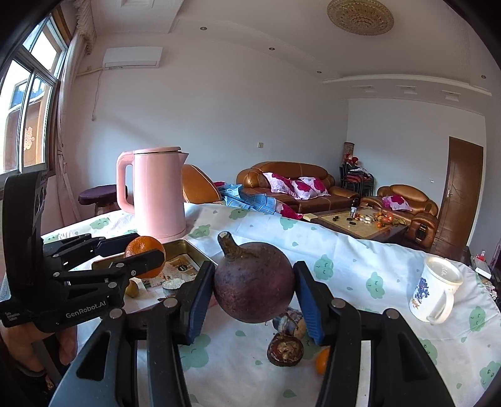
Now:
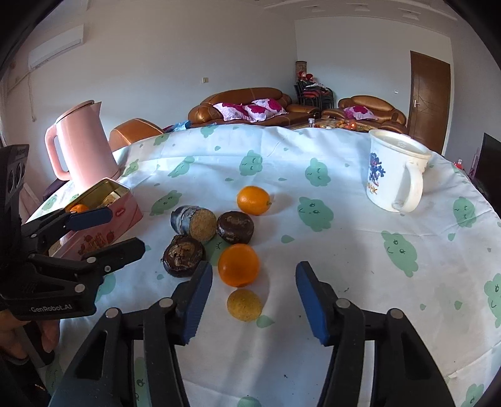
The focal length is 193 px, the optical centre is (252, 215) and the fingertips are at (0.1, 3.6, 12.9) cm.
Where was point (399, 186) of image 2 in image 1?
[435, 304]
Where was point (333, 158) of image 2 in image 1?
[389, 273]
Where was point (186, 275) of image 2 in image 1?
[287, 366]
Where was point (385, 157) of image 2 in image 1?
[432, 284]
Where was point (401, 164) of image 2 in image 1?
[442, 290]
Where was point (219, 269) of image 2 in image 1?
[316, 364]
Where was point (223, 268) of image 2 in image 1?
[323, 364]
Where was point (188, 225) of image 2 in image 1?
[294, 327]
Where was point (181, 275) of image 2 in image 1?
[283, 365]
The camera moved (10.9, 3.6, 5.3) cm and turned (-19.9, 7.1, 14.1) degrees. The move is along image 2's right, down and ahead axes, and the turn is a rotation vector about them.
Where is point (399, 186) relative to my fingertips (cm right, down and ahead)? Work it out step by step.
Same point in image 1: (435, 304)
Lens distortion: too large to triangulate
Depth ≈ 19.2 cm
Right of the camera ≈ 18.7 cm
Down from the camera ≈ -3.8 cm
From the fingertips = (right, down, depth) - fingertips = (18.7, -3.8, 19.2) - (0.1, 3.6, 12.9) = (18.6, -7.4, 6.3) cm
Between the fingers? no
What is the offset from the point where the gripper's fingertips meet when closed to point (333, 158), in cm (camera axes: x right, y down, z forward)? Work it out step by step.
Same point in image 1: (389, 273)
Lens distortion: too large to triangulate
Depth ≈ 30.8 cm
Right of the camera ≈ 14.2 cm
Down from the camera ≈ -10.1 cm
From the fingertips = (right, down, depth) - fingertips = (14.2, -10.1, 30.8) - (0.1, 3.6, 12.9) = (14.1, -13.7, 17.9) cm
Between the fingers? no
